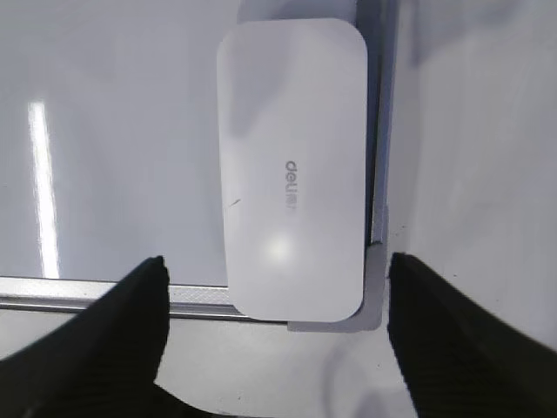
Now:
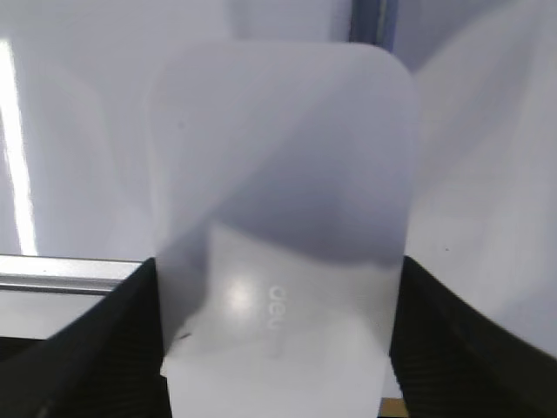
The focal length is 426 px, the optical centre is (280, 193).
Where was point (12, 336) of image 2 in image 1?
hidden
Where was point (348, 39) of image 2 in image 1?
hidden
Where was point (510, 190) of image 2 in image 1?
[512, 217]
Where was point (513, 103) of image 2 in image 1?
[508, 137]
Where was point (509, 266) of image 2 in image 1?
[519, 291]
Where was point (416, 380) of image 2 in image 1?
on the gripper
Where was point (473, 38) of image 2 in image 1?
[465, 82]
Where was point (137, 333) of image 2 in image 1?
on the gripper
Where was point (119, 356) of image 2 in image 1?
on the gripper
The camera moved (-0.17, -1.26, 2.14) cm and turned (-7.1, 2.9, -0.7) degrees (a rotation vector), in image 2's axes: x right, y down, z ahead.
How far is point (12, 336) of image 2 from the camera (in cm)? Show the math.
In image 1: hidden, so can't triangulate
Depth ≈ 23.6 cm
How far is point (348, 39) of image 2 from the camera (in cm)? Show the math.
In image 1: hidden, so can't triangulate
Depth ≈ 17.9 cm
